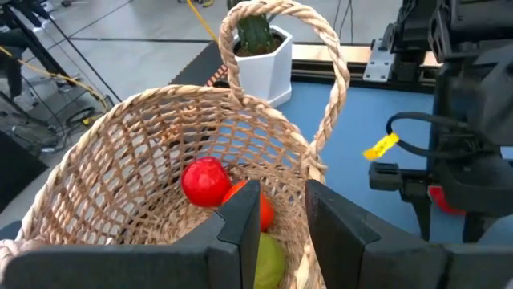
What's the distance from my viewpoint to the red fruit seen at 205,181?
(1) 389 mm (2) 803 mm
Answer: 1
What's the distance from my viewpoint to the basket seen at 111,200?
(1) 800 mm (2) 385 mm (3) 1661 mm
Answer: 2
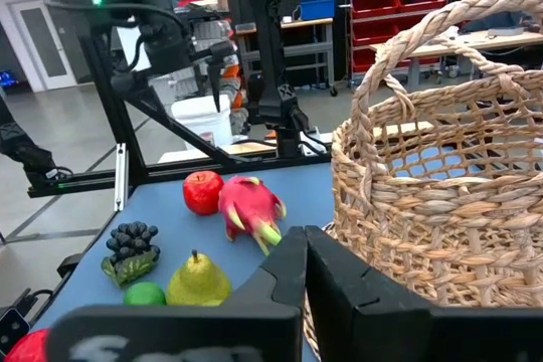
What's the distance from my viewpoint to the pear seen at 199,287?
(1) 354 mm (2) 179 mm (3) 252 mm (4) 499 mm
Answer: 1
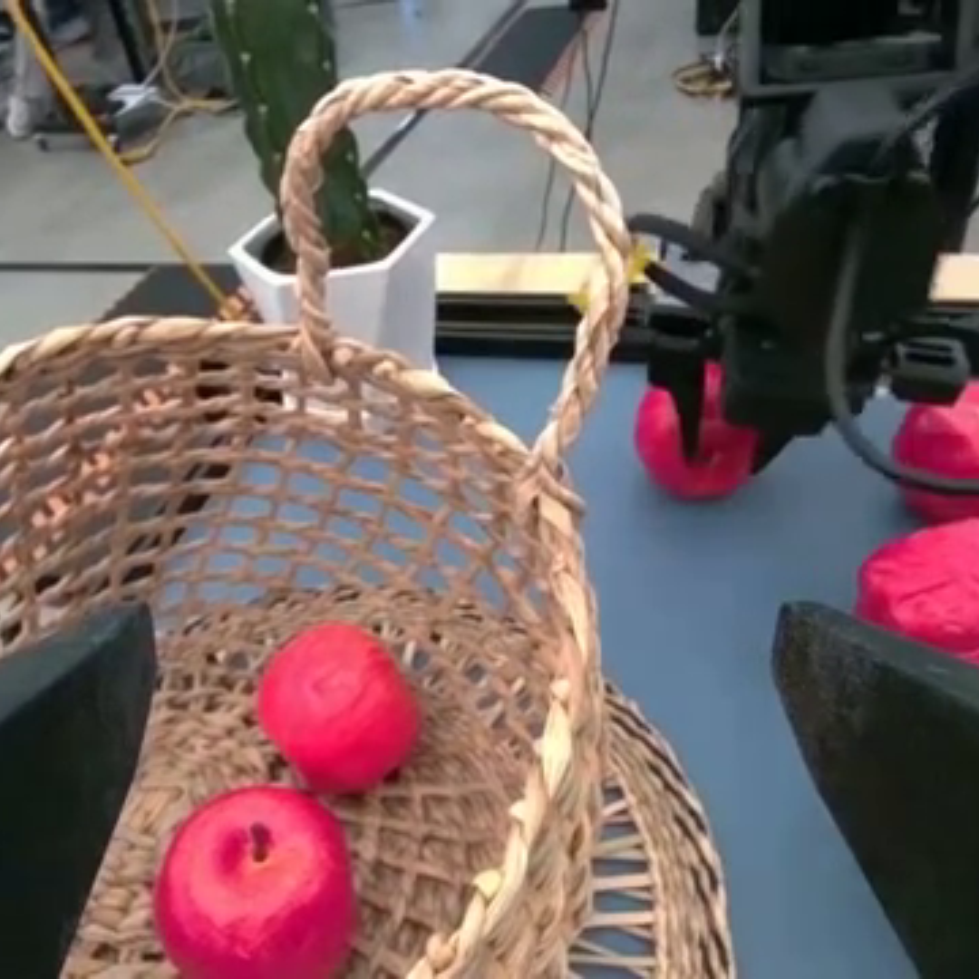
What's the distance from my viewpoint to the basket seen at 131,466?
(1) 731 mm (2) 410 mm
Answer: 2
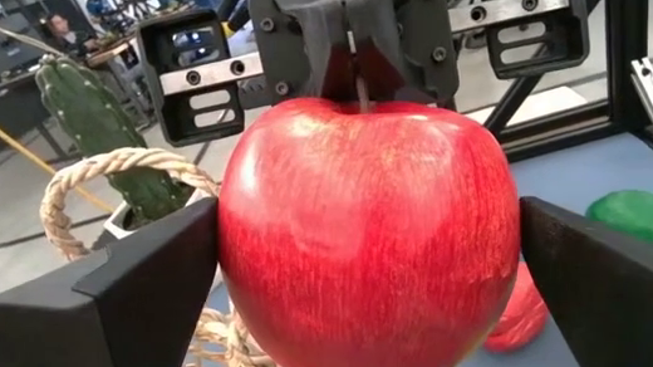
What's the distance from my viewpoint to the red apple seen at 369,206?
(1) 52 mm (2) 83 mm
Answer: 2
